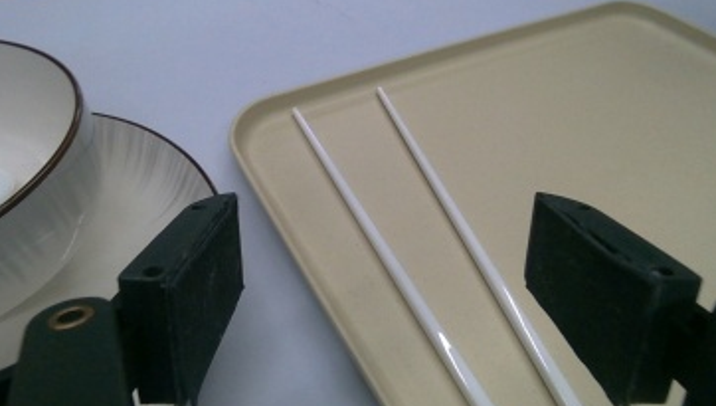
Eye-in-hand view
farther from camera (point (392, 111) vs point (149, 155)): Point (392, 111).
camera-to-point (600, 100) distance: 12 inches.
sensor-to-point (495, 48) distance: 12 inches.
